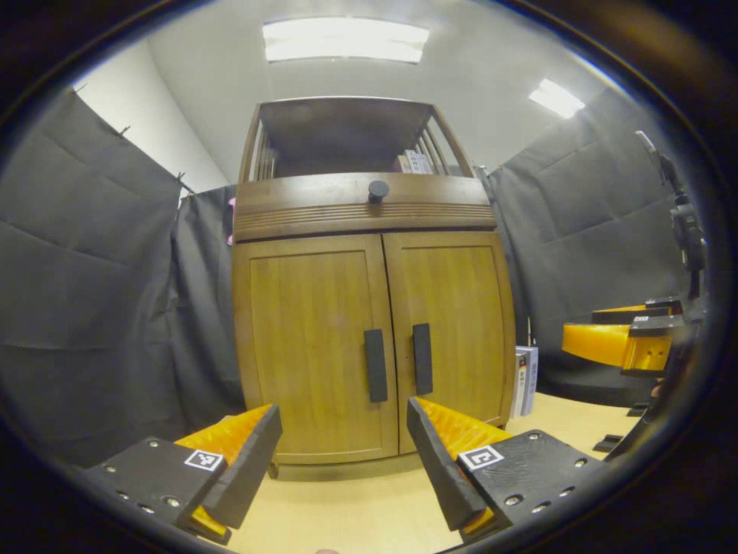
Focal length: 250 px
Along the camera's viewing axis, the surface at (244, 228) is 38.8cm out.
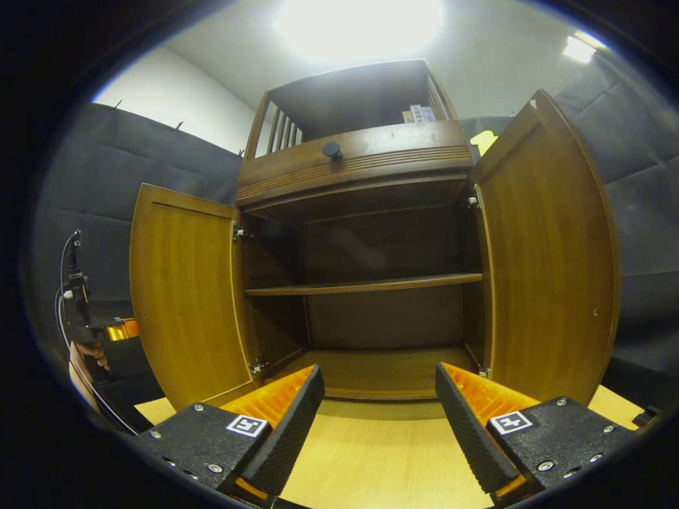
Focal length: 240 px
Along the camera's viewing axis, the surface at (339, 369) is 61.0cm out.
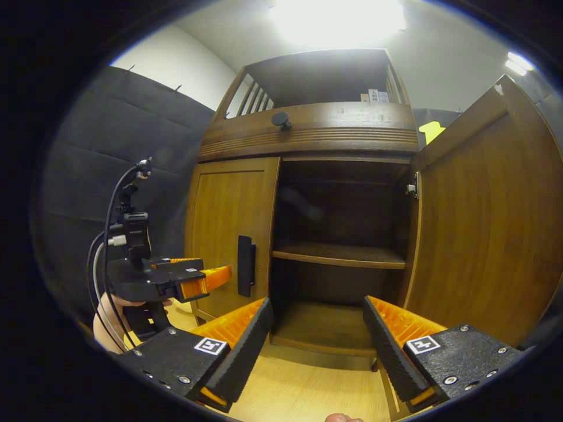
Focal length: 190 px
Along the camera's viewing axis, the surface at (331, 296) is 64.4cm out.
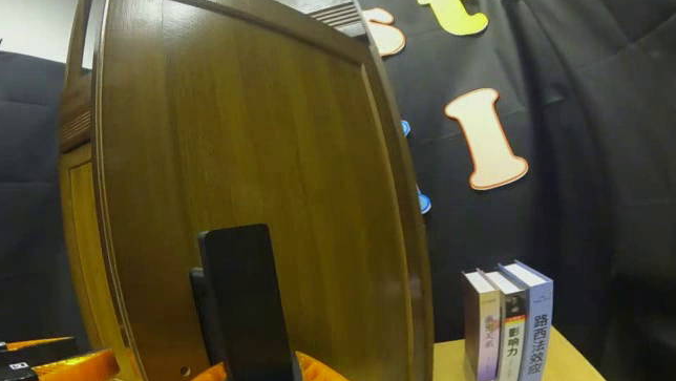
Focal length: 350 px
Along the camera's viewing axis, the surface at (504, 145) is 75.4cm out.
